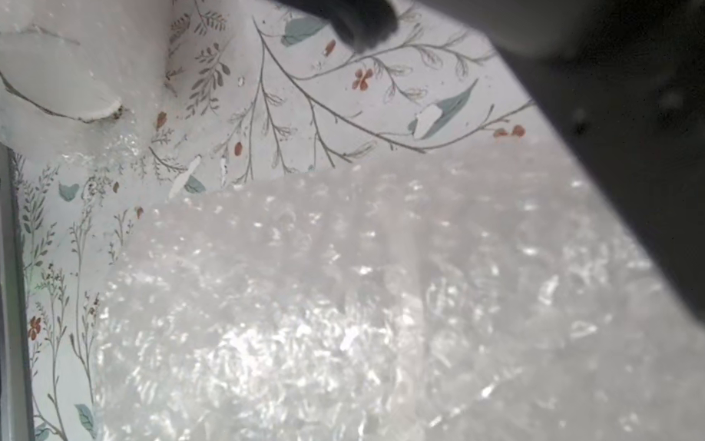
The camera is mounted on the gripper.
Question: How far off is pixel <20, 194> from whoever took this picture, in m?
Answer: 0.414 m or so.

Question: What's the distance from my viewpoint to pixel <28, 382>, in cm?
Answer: Around 33.1 cm.

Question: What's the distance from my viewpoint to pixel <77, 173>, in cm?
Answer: Roughly 38.0 cm from the viewpoint.

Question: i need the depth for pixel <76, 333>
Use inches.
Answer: Estimated at 12.4 in.

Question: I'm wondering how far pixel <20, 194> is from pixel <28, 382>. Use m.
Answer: ~0.149 m

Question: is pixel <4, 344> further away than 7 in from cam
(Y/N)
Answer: Y.

